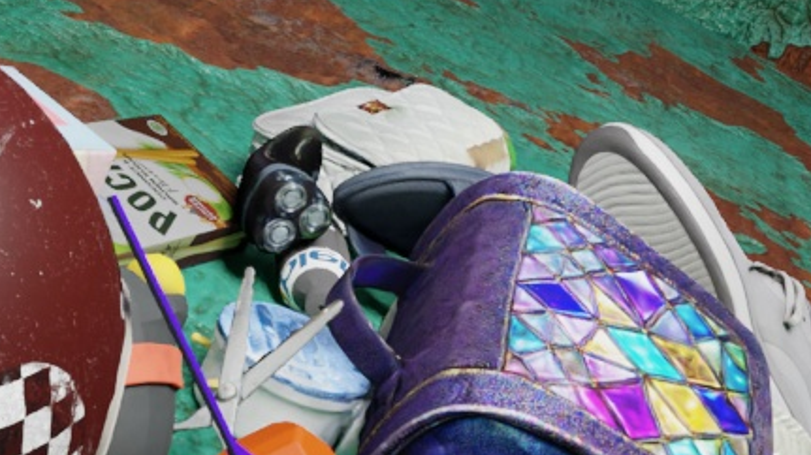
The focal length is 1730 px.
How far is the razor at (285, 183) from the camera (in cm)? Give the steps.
Edge pixels: (285, 129), (285, 254)
Real span parallel to the image plane ≈ 7.8 cm
Apparent span = 254 - 129 = 125 px
Distance = focal length × real span / apparent span = 1730 × 7.8 / 125 = 108.0 cm
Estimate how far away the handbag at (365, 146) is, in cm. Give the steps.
Edge pixels: (252, 148), (481, 112)
Real span parallel to the image plane ≈ 16.4 cm
Apparent span = √((481 - 252)² + (148 - 112)²) = 232 px
Distance = focal length × real span / apparent span = 1730 × 16.4 / 232 = 122.3 cm
